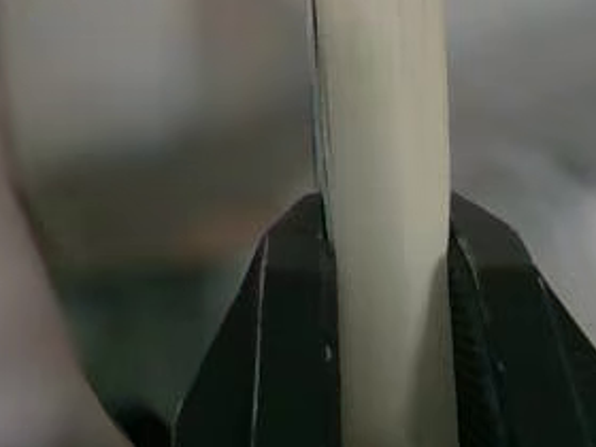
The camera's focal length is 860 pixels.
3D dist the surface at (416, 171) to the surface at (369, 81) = 1 centimetre
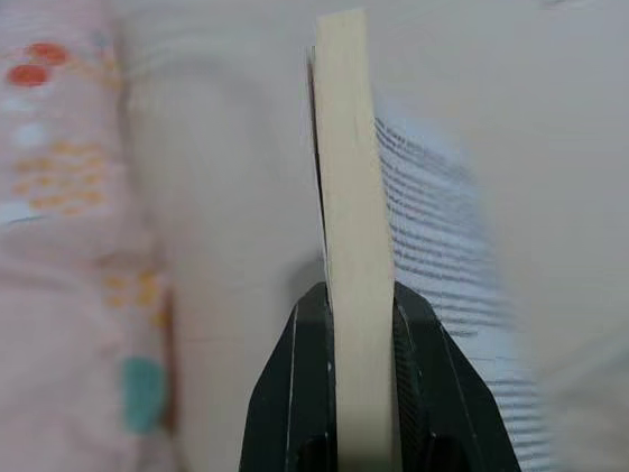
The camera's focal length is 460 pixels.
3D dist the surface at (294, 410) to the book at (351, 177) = 5 centimetres
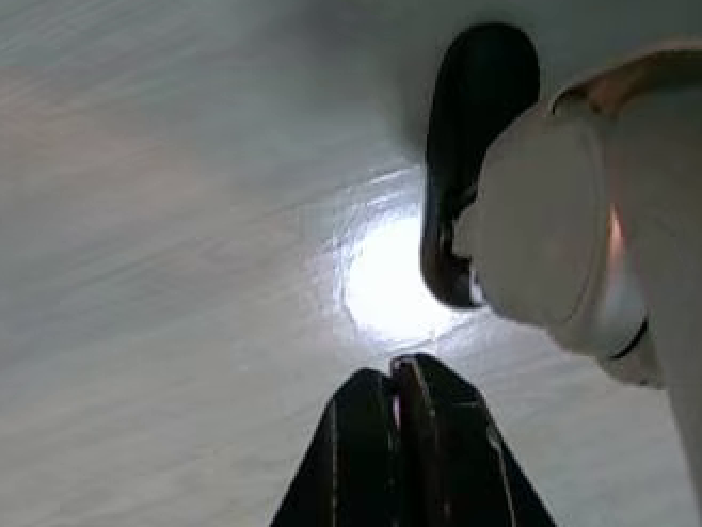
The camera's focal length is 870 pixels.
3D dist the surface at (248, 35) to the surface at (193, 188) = 11 centimetres
